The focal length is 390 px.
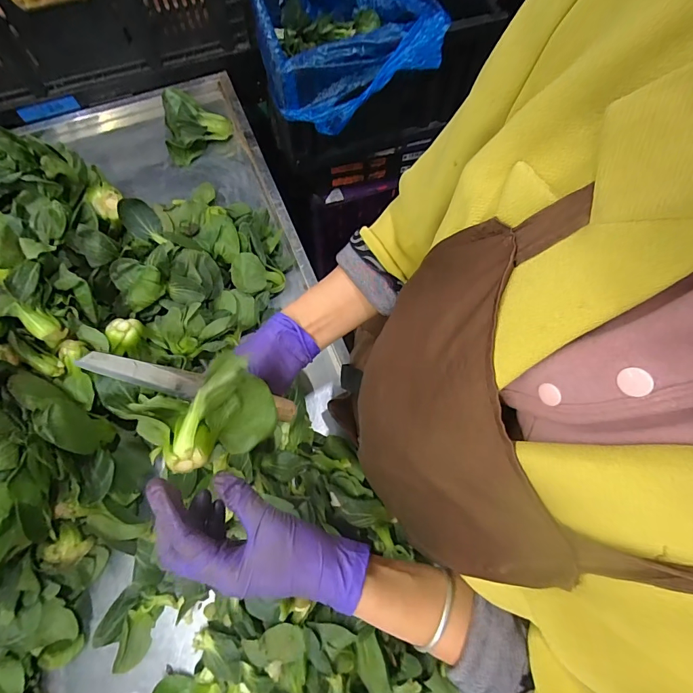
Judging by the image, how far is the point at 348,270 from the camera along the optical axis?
40.8 centimetres

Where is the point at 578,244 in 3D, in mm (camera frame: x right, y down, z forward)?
(102, -45, 174)

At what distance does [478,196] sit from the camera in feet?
0.74

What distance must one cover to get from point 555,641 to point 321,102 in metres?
0.74

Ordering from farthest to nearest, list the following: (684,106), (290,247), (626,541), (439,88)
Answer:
(439,88)
(290,247)
(626,541)
(684,106)

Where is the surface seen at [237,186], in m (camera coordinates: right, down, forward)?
(-0.198, -0.292, 0.715)

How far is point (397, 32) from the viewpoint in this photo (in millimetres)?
625

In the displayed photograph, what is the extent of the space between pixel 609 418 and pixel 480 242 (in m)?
0.11

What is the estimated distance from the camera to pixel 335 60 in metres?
0.62

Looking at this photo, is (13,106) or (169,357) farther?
(13,106)

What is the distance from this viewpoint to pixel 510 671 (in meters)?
0.29

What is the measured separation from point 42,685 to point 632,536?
0.68 metres

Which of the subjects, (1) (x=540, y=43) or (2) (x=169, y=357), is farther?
(2) (x=169, y=357)

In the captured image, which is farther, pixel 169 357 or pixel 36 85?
pixel 36 85

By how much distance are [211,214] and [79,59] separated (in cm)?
36.3

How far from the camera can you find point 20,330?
469 millimetres

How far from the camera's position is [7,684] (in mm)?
446

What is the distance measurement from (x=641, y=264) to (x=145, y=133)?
88.0cm

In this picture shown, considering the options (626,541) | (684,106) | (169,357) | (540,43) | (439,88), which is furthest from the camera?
(439,88)

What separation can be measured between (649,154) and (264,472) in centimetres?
50.8

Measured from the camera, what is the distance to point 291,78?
2.029 feet

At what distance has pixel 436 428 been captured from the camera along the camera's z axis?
0.797ft

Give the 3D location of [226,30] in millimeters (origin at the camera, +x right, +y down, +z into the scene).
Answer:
(-220, -582, 723)
